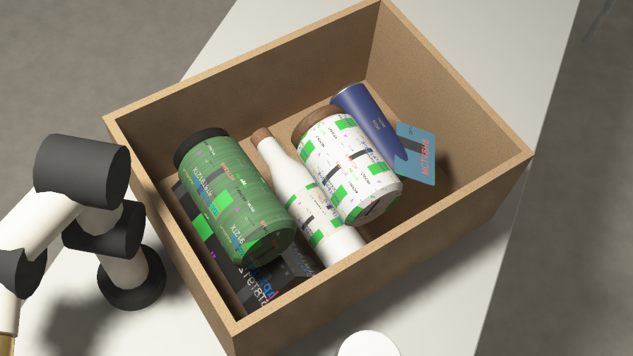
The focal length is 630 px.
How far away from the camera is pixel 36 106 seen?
6.717ft

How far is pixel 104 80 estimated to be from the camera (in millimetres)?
2115

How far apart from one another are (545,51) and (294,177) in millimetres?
506

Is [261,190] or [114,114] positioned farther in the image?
[114,114]

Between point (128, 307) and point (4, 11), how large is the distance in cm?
187.4

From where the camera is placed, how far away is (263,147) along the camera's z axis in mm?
860

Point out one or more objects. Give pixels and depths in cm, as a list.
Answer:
- bottle (306, 203): 80.3 cm
- jar (234, 198): 66.2 cm
- card (416, 154): 77.6 cm

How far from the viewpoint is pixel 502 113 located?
97.0cm

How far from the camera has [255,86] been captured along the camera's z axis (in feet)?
2.717

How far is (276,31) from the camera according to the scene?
3.367 ft

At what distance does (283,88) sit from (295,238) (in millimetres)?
216

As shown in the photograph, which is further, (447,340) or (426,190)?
(426,190)

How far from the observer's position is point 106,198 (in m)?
0.555

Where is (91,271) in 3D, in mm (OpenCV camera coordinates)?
(-287, 119, 804)

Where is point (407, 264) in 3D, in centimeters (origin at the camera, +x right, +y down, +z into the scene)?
(11.4, 10.9, 79.3)

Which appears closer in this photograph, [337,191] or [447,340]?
[337,191]

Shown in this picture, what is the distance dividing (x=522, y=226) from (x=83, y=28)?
1.630 metres

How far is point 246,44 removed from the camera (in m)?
1.009
